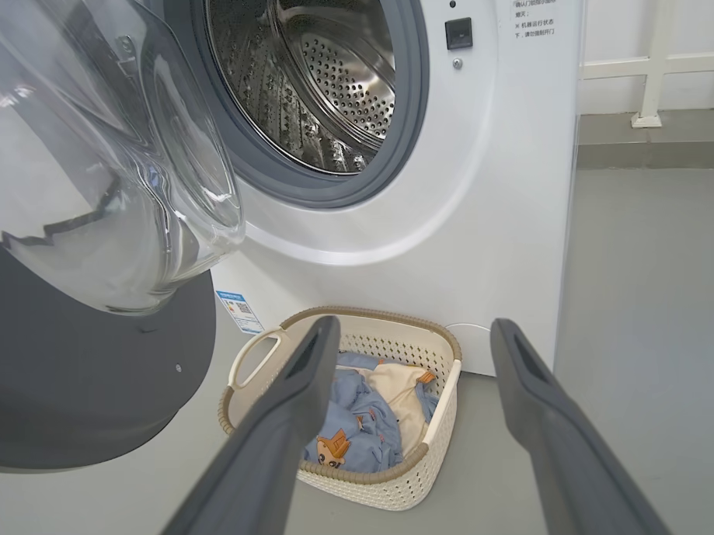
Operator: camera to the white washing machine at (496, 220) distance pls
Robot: 380mm
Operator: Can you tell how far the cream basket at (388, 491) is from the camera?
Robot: 383mm
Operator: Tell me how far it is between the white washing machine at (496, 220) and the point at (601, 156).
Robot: 779mm
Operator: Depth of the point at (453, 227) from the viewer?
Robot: 409mm
